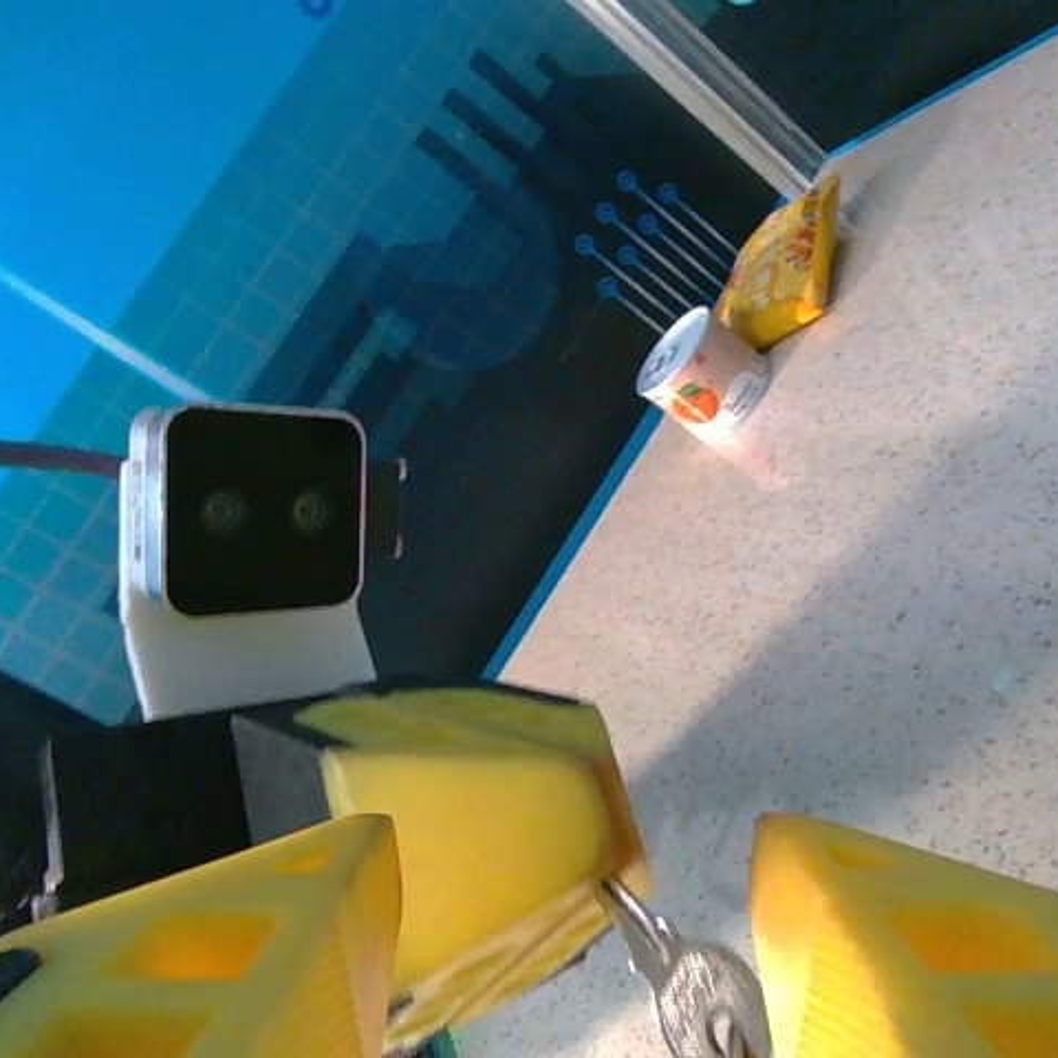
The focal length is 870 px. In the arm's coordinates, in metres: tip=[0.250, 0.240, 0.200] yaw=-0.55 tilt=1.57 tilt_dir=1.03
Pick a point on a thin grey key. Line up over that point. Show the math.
Thin grey key: at (699, 995)
Spot straight below the gripper: (719, 943)
Gap right in the picture ≈ -0.006 m
Gap up in the picture ≈ -0.001 m
Picture right, in the arm's axes = (cos(yaw), sin(yaw)) = (cos(-0.55), sin(-0.55)) = (0.853, -0.523)
Picture up, in the arm's axes = (-sin(yaw), cos(yaw)) = (0.523, 0.853)
Move = gap right × picture right + gap up × picture up = -0.006 × (0.853, -0.523) + (-0.001) × (0.523, 0.853) = (-0.006, 0.002) m
Target = tip + move = (0.250, 0.240) + (-0.006, 0.002) = (0.244, 0.242) m
Distance to move = √((-0.006)² + 0.002²) = 0.006 m
Lined up already (within 0.02 m)? 0.006 < 0.02, so yes
